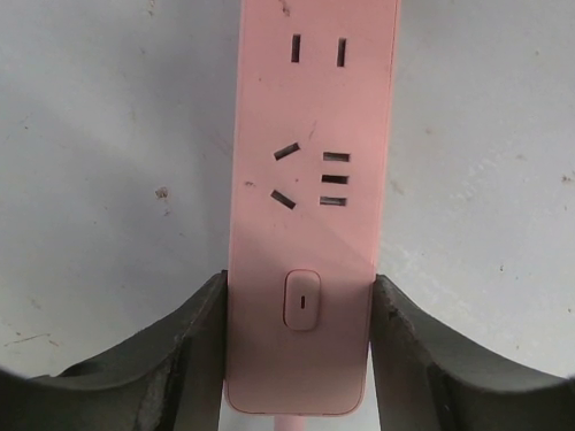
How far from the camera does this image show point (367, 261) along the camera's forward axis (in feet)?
0.437

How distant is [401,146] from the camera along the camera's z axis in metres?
0.156

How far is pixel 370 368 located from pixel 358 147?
0.080 meters

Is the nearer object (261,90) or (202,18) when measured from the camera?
(261,90)

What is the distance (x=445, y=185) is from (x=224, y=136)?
0.259ft

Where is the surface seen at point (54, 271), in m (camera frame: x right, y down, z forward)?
(-0.079, 0.019, 0.154)

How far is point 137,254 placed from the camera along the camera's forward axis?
6.10 inches

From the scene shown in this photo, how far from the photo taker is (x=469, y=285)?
16.2cm

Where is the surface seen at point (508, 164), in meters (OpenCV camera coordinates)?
(0.079, -0.018, 0.158)

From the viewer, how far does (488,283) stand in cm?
16.2

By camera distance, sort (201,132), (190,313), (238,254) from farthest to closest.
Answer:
(201,132), (238,254), (190,313)

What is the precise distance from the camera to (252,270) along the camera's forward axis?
5.21 inches

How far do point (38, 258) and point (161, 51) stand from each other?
80 mm

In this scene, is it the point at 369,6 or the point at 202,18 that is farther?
the point at 202,18

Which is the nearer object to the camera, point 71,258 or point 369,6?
point 369,6

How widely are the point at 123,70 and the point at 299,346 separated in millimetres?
104

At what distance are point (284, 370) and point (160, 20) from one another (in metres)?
0.118

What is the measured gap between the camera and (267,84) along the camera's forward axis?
127 millimetres

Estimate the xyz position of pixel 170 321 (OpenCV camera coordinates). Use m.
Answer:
(-0.027, 0.025, 0.105)

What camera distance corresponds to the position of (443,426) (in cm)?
6.4

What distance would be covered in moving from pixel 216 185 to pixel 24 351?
0.088 metres

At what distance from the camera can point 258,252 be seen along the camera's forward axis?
132mm

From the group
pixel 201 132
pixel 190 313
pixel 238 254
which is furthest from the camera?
pixel 201 132
